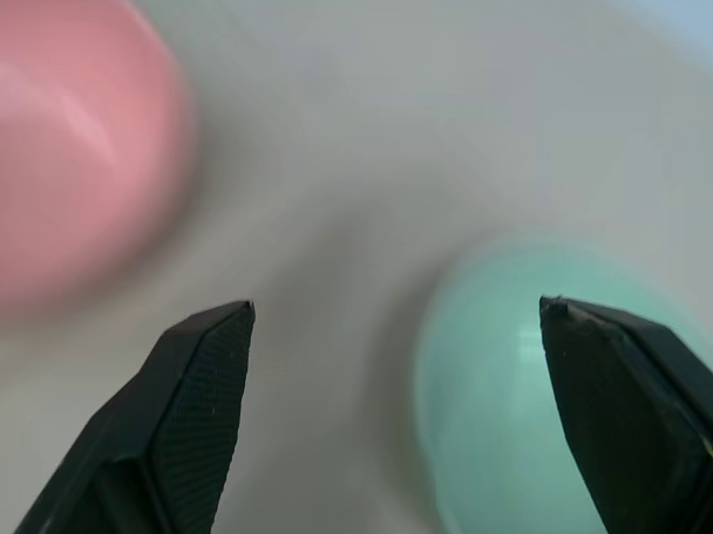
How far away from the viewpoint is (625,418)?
0.070 metres

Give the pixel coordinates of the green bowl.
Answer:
[537,382]

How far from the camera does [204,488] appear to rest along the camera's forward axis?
7.2 cm

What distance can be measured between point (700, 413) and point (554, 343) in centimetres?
3.7

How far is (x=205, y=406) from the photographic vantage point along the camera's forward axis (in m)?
0.073

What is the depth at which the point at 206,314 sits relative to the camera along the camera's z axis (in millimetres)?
90

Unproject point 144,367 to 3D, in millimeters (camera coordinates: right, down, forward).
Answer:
(-32, 15, 69)

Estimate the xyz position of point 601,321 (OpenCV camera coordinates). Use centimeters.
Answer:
(4.1, 0.9, 7.7)

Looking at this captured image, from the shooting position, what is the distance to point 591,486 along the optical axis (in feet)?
0.265

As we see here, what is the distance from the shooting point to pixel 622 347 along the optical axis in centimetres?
7.1

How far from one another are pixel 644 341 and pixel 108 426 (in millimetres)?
77

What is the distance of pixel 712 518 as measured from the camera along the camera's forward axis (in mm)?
59

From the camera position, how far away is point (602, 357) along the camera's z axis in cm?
7.5
